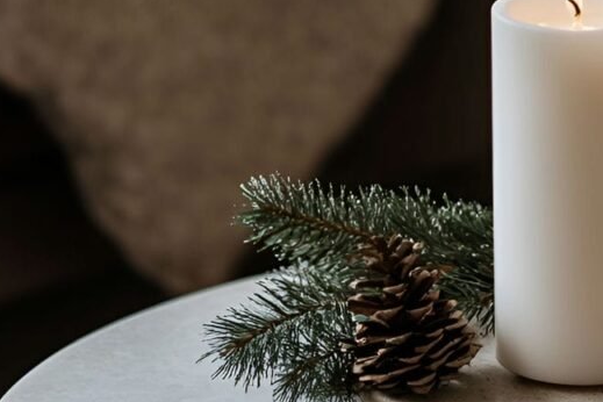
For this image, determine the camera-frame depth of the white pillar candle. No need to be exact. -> 115 centimetres
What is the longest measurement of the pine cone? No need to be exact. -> 6 centimetres
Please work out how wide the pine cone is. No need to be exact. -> 4 centimetres
